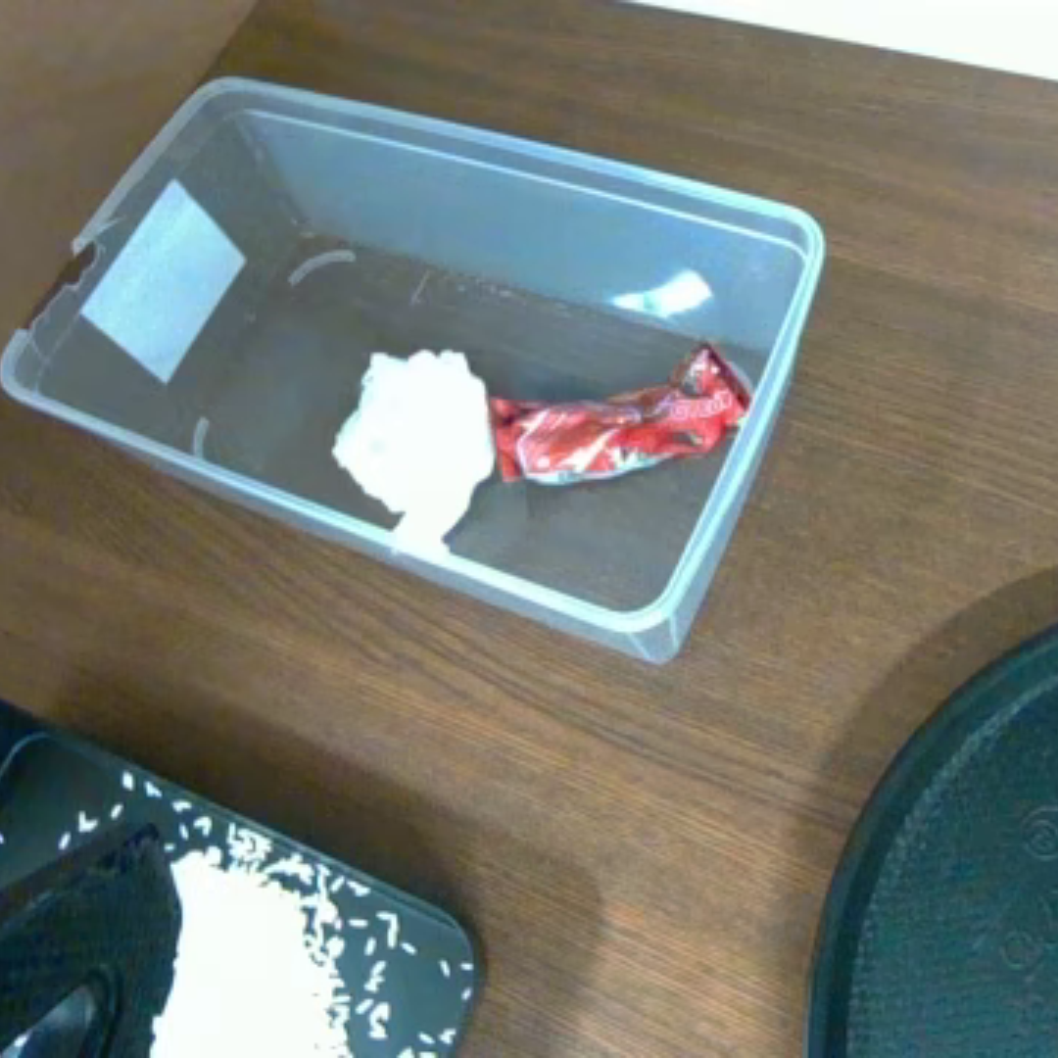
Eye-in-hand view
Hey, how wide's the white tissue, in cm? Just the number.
7.5
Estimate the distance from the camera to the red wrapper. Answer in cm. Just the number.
43.2
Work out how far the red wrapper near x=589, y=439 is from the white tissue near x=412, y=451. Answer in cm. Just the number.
8.4
